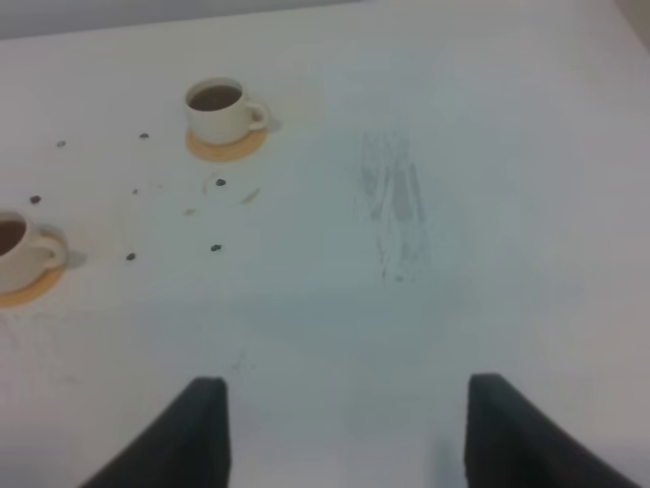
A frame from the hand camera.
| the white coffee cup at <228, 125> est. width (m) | 0.056 |
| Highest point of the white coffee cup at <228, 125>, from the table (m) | 0.040 |
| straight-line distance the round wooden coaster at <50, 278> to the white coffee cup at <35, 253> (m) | 0.026 |
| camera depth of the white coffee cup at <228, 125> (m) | 0.528 |
